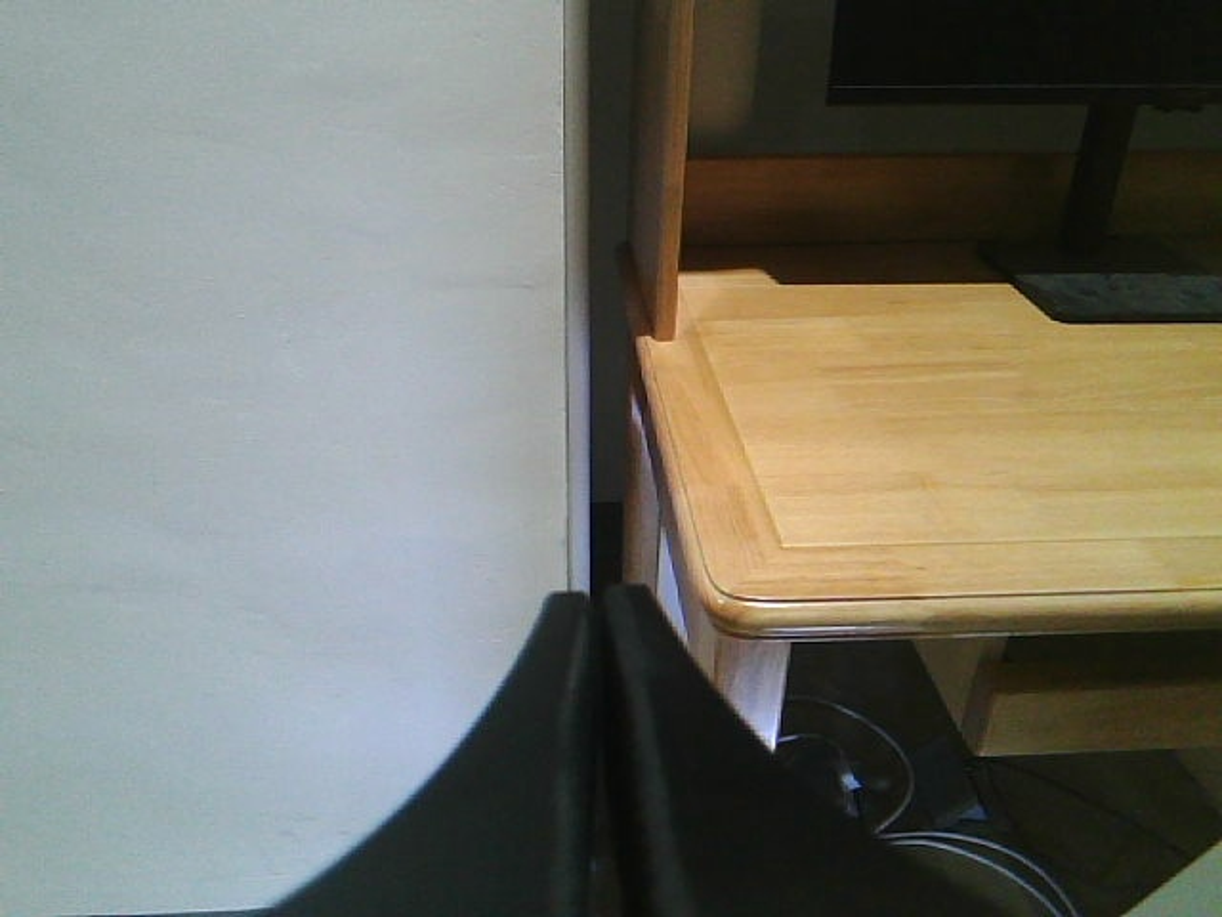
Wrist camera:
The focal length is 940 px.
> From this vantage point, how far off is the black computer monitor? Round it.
approx. 68 centimeters
